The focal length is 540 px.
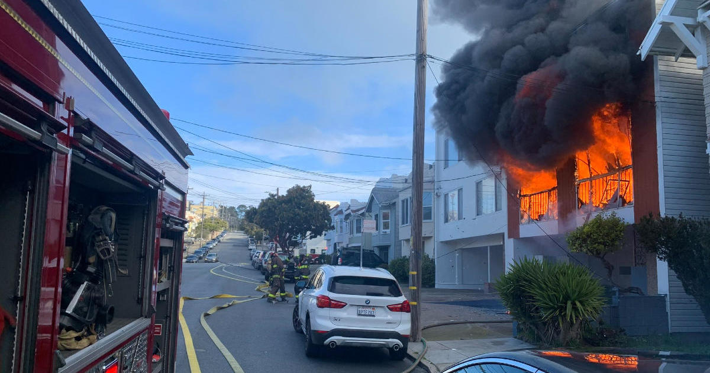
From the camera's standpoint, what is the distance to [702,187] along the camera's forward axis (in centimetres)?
1116

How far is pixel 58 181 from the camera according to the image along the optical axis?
2.58m

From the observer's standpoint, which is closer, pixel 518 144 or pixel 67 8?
pixel 67 8

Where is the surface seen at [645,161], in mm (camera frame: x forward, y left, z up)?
(11758, -6361, 551)

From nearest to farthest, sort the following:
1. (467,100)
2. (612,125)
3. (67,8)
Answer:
(67,8) < (612,125) < (467,100)

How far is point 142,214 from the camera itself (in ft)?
14.8

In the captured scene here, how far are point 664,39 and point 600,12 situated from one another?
3164mm

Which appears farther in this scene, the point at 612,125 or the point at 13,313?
the point at 612,125

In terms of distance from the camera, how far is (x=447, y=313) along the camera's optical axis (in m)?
15.1

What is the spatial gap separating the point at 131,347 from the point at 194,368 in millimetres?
4411

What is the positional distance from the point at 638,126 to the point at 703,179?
177cm

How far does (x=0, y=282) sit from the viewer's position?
7.70 feet

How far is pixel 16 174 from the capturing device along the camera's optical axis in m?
2.48

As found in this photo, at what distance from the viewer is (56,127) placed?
2.53 metres

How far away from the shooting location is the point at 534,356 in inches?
110

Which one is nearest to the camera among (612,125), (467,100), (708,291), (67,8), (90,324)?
(67,8)

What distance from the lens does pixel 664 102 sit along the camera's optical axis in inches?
444

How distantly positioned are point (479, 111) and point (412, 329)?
8.01 metres

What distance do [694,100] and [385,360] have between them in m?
8.55

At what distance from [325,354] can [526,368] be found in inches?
284

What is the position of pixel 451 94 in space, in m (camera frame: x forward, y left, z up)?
(17.55, -3.16, 3.01)

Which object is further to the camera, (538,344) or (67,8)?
(538,344)

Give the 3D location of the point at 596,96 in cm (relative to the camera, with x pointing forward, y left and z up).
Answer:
(1300, -586, 219)
